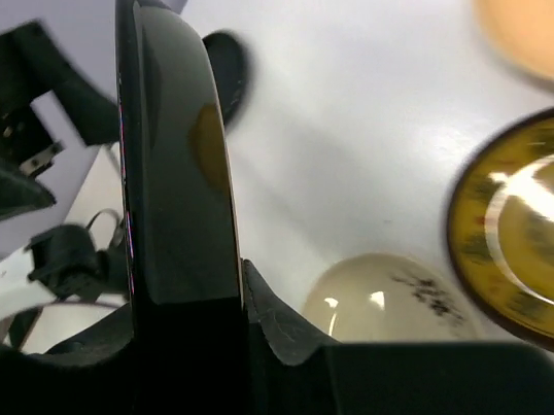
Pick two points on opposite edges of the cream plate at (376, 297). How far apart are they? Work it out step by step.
Real span ≈ 12.7 cm
Edge pixels: (307, 298), (462, 296)
Span in pixels = √((462 - 307)² + (298 - 296)²) = 155 px
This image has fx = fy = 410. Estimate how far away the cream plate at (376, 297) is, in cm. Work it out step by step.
Distance from the camera = focal length · real span / span in pixels = 410 · 12.7 / 155 = 33.6 cm
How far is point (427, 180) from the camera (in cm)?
31.4
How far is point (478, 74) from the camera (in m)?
0.298
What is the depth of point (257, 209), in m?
0.443
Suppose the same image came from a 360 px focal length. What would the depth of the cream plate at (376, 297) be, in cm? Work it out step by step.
Distance from the camera = focal length · real span / span in pixels = 360 · 12.7 / 155 = 29.5 cm
